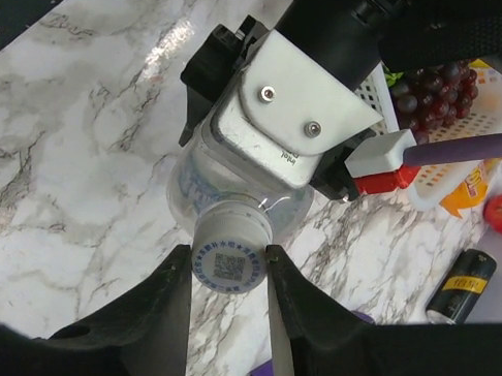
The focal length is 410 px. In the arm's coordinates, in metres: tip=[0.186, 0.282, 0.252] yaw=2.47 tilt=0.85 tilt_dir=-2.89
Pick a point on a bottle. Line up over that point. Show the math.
Bottle: pixel (233, 215)
Going straight down, the gripper lands at: (229, 255)
Gap right in the picture ≈ 0.002 m
Gap up in the picture ≈ 0.015 m
Picture right, in the arm's axes = (cos(yaw), sin(yaw)) = (cos(2.47), sin(2.47)) = (-0.783, 0.622)
Picture up, in the arm's axes = (-sin(yaw), cos(yaw)) = (-0.622, -0.783)
Move = gap right · picture right + gap up · picture up = 0.002 · (-0.783, 0.622) + 0.015 · (-0.622, -0.783) = (-0.011, -0.011) m
Target = tip + move = (0.186, 0.282) + (-0.011, -0.011) = (0.175, 0.271) m
Distance to move = √((-0.011)² + (-0.011)²) = 0.016 m
Lined up to begin with (within 0.02 m)? 0.016 < 0.02, so yes
